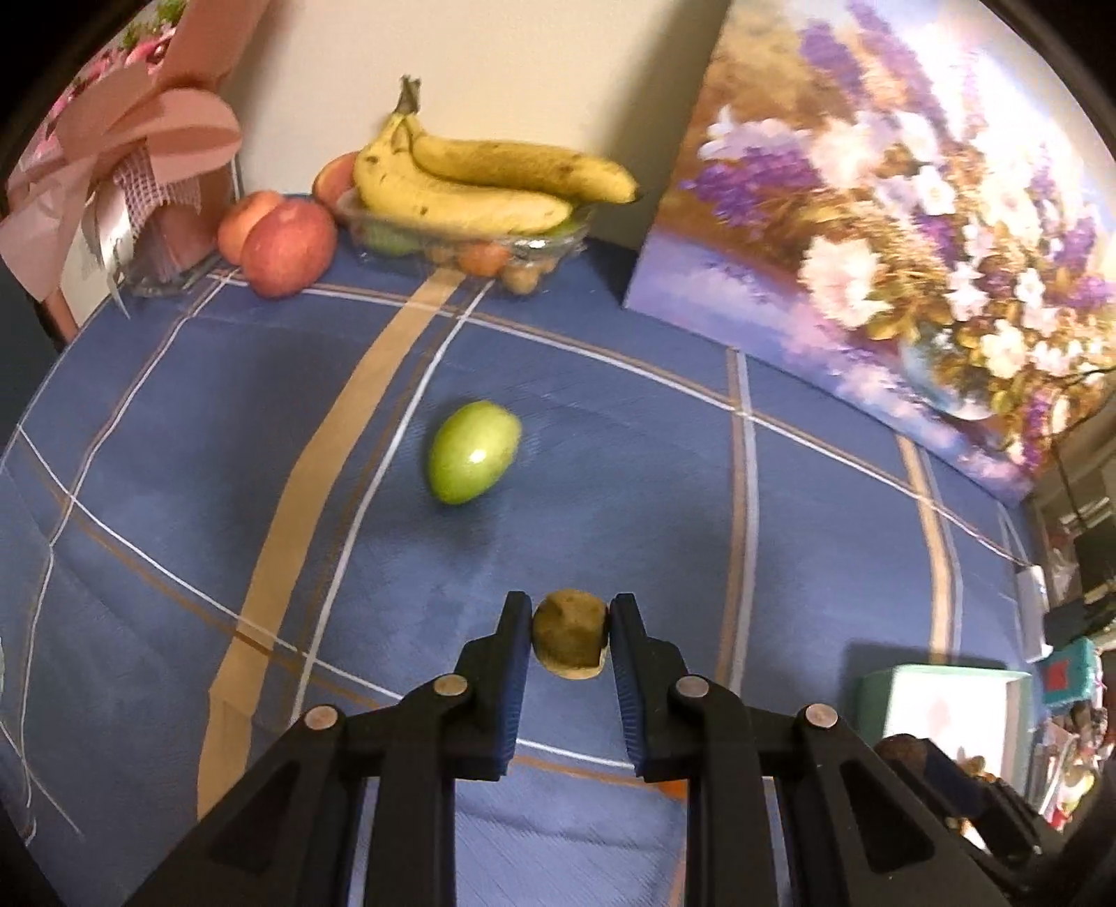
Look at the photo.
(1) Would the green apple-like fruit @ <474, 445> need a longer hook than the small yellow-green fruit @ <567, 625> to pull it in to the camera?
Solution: yes
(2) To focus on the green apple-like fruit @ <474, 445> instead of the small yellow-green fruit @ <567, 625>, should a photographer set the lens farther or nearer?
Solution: farther
